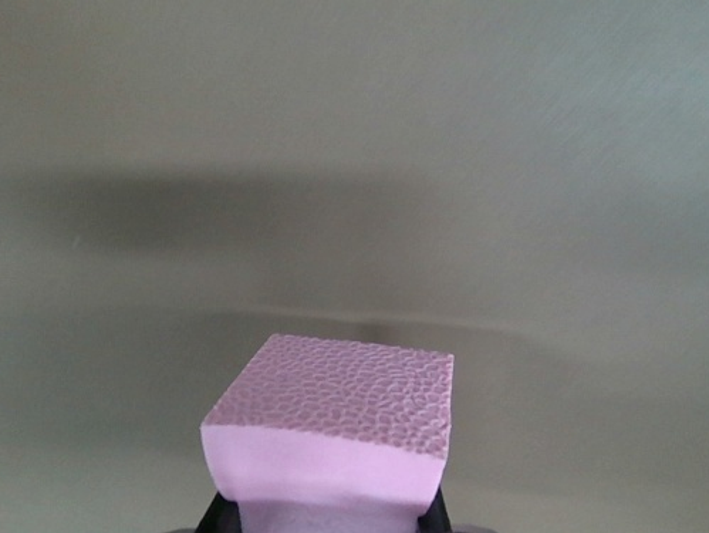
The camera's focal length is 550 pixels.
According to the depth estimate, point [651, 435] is 8.6 in from the camera.
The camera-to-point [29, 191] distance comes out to 9.3 in.
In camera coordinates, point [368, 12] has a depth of 8.0 in.
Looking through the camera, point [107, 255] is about 9.3 in away.
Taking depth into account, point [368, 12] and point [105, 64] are 4.1 in apart.
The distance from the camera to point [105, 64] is 8.7 in.
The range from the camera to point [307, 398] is 5.4 in.
